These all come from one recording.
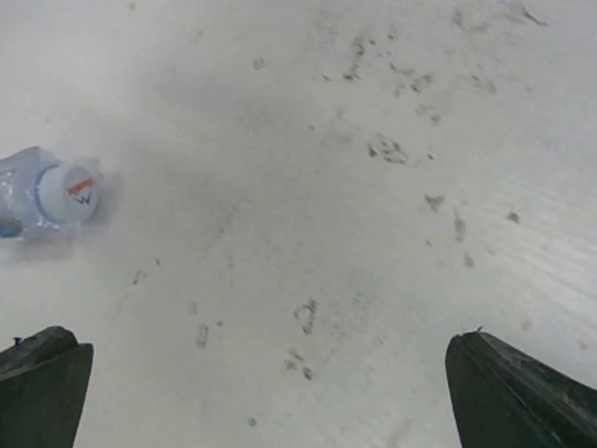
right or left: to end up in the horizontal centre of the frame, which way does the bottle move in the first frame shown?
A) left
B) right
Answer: B) right
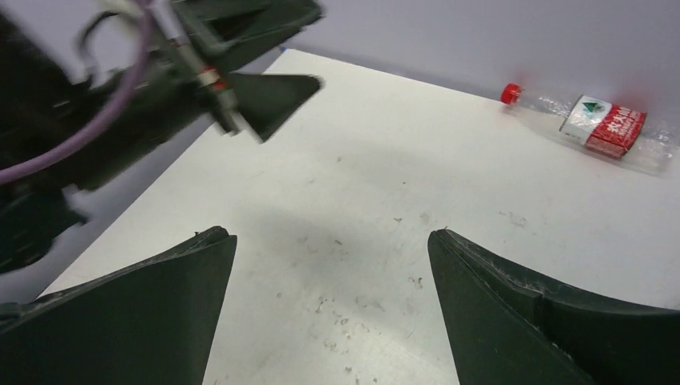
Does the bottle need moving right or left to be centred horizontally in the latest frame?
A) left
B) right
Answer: A) left
